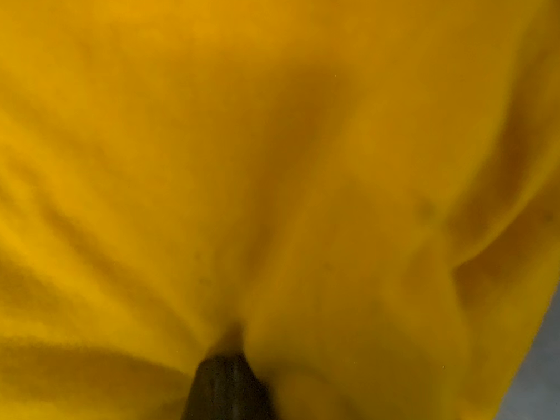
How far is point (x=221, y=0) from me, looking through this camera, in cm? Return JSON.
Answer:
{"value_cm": 7.4}
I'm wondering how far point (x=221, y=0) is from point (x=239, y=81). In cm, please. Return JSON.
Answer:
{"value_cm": 1.6}
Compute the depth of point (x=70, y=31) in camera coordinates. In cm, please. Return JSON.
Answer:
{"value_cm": 7.2}
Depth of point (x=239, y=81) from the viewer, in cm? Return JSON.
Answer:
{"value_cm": 7.9}
